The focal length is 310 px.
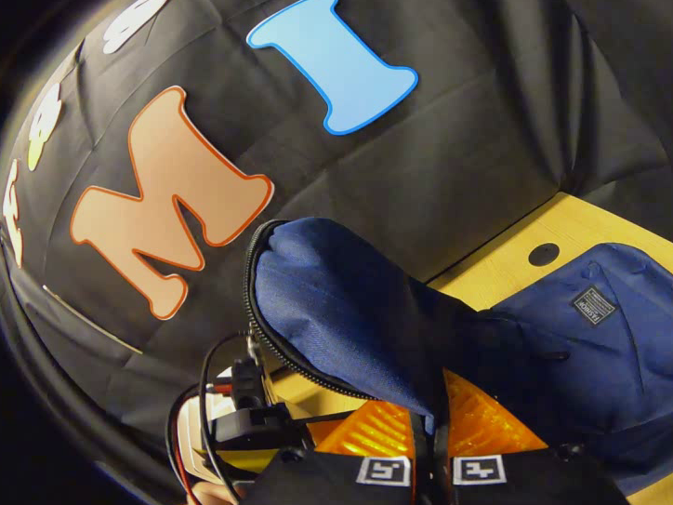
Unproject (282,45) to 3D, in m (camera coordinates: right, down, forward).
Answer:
(-0.112, -0.327, 0.325)

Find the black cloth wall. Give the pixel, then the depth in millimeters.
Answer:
(442, 137), 376 millimeters

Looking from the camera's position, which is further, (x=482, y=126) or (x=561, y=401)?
(x=482, y=126)

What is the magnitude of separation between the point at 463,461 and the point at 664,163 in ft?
2.029

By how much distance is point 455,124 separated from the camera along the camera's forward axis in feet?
1.198

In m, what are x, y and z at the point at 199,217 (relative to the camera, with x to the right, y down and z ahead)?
(-0.215, -0.057, 0.418)

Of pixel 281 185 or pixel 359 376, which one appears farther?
pixel 281 185

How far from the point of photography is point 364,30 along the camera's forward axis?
31.2cm

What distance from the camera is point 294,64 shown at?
13.35 inches

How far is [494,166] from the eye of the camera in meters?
0.393

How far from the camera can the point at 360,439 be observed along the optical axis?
0.283 ft

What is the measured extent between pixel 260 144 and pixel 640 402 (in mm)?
539

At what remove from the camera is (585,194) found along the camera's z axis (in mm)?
409

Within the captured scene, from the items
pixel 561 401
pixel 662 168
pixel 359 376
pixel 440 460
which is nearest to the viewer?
pixel 440 460

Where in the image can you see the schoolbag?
(647,351)

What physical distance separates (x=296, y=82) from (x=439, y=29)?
226mm

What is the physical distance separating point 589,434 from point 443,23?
1.932ft

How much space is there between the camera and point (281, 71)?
13.56 inches

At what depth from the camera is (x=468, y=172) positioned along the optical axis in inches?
15.68
